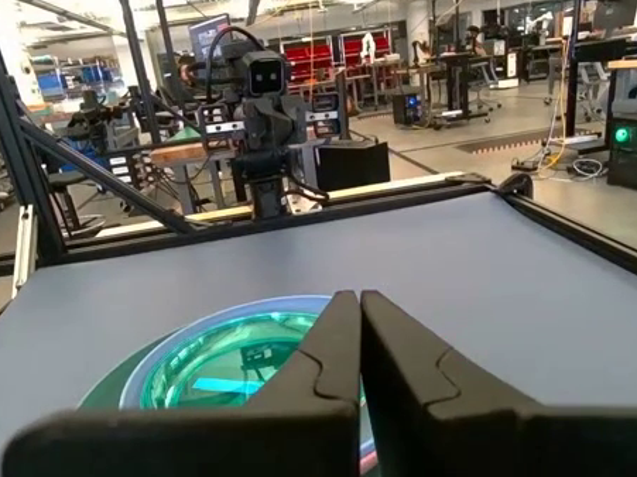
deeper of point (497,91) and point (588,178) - point (497,91)
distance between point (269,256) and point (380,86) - 18.4 ft
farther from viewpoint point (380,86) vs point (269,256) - point (380,86)
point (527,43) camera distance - 17.8 ft
